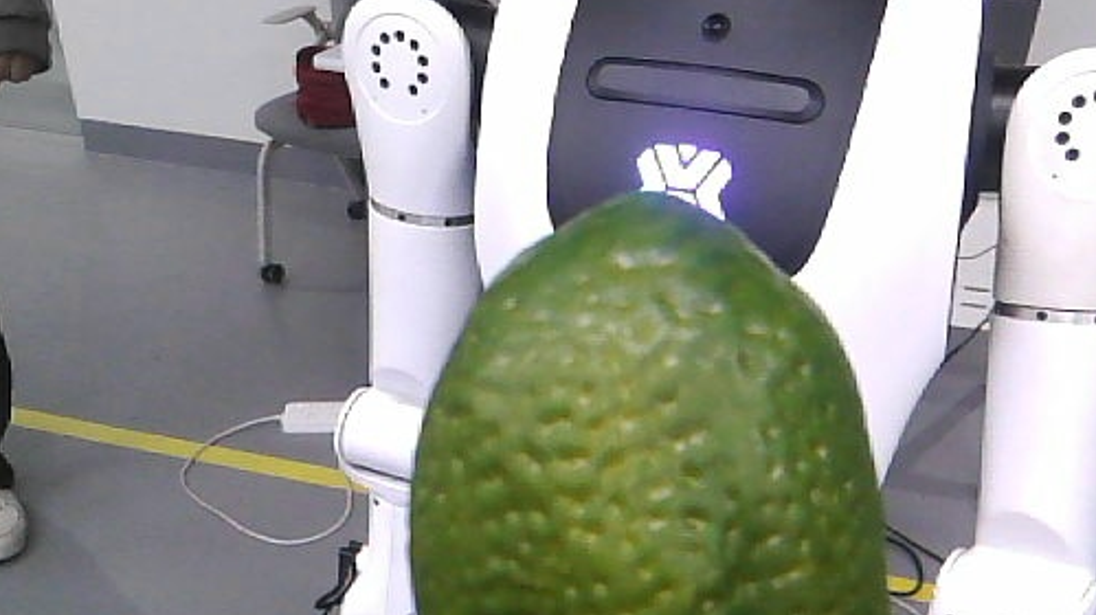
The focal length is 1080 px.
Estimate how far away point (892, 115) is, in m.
0.599
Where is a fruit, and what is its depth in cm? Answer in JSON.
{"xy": [649, 554], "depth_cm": 10.3}
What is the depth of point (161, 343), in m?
2.763
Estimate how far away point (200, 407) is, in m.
2.514
